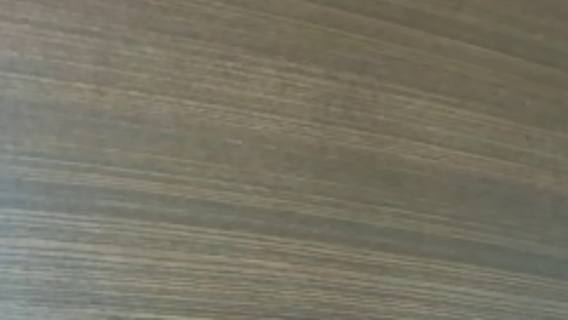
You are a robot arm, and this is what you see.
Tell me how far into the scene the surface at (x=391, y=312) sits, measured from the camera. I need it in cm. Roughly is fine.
37 cm

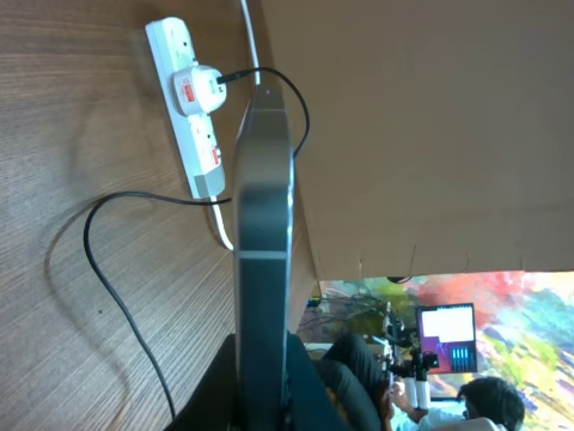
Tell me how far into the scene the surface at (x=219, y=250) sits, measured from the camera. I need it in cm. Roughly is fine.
53 cm

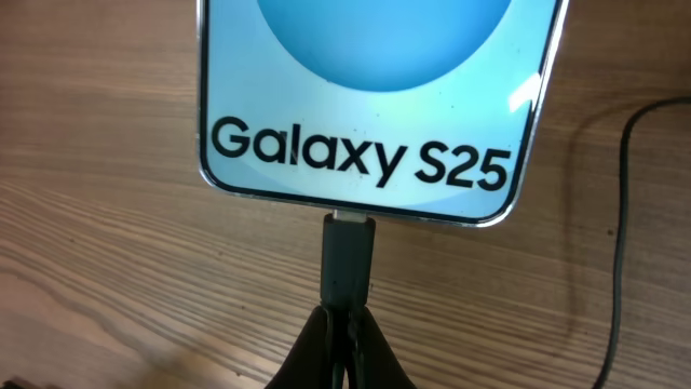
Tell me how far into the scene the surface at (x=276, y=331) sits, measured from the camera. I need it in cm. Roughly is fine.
31 cm

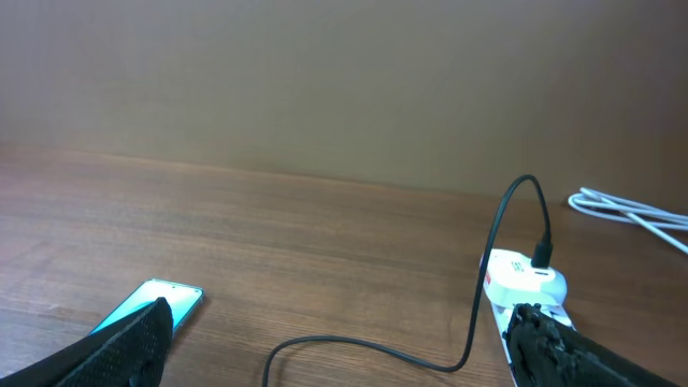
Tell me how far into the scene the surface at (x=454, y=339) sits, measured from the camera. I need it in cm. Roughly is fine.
33 cm

